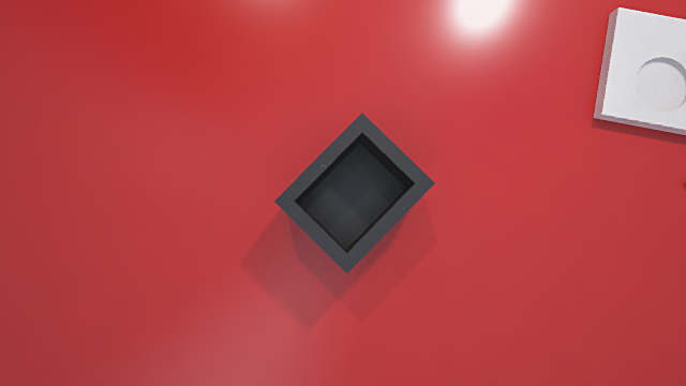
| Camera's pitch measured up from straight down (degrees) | 3 |
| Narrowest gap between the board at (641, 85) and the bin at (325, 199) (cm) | 13.8 |
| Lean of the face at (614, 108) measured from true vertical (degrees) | 90 |
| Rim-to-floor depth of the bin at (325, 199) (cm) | 3.9 |
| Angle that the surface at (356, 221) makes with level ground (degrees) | 0 |
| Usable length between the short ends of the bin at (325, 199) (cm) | 6.0 |
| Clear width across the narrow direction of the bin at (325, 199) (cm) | 4.6 |
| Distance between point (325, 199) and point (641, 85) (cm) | 24.3 |
